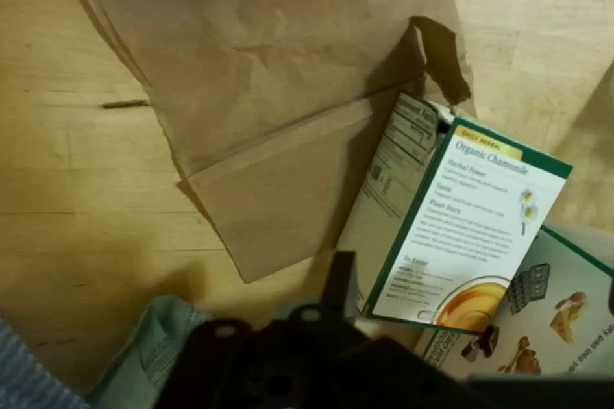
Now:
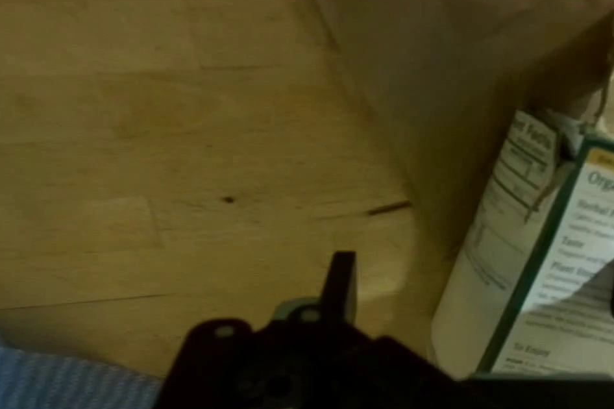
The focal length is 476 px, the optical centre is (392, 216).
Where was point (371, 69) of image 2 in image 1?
out of view
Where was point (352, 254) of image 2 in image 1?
on the gripper
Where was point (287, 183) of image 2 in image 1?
[14, 64]
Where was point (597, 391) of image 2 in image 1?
on the gripper
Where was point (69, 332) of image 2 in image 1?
out of view
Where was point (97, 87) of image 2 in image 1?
out of view
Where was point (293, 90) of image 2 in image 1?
out of view
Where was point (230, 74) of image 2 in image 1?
out of view
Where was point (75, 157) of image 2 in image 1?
out of view
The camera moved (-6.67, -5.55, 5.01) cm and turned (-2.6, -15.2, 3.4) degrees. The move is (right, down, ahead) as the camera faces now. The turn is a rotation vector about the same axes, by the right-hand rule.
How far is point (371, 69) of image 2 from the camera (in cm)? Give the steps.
Match in image 1: out of view, so can't triangulate
Estimated depth ≈ 17.7 cm
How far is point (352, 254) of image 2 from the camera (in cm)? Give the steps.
Match in image 1: it moves with the camera, so can't triangulate
Estimated depth ≈ 15.2 cm
